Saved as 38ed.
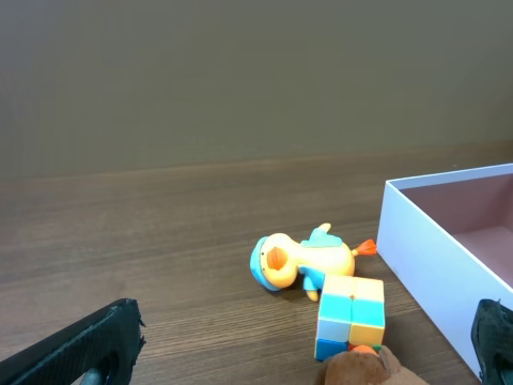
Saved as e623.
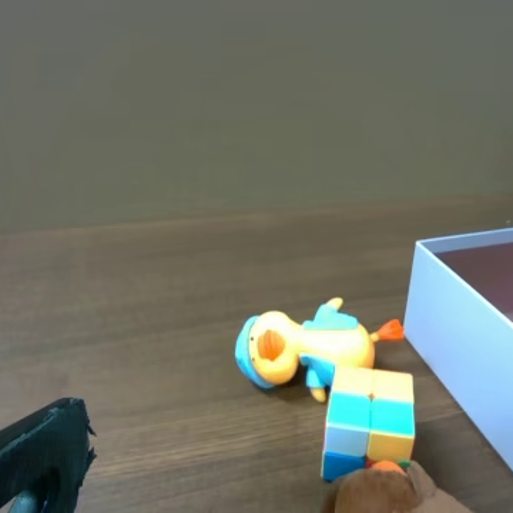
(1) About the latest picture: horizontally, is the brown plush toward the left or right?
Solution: right
